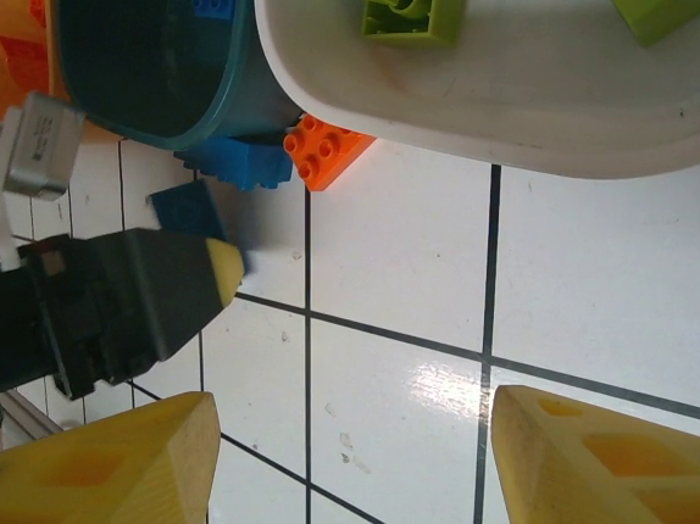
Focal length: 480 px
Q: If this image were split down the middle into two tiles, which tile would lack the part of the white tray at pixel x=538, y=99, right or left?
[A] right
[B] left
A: [B]
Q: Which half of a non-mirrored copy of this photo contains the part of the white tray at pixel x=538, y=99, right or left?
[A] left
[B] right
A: [B]
